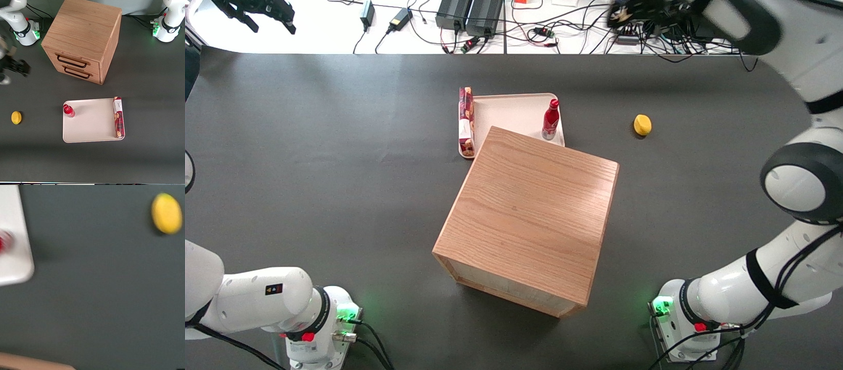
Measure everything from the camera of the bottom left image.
camera range to the point at (144, 220): 23.7 in
sensor-to-point at (68, 358) distance: 25.5 in
line length the point at (144, 220) to the point at (54, 248): 7.9 in
the point at (125, 341) to the point at (7, 325) dist: 10.6 in
straight-line distance the point at (48, 321) to the point at (117, 300): 6.4 in
depth of the point at (7, 325): 24.6 in
the point at (54, 248) range from camera: 23.7 in
measured depth of the point at (125, 341): 25.6 in
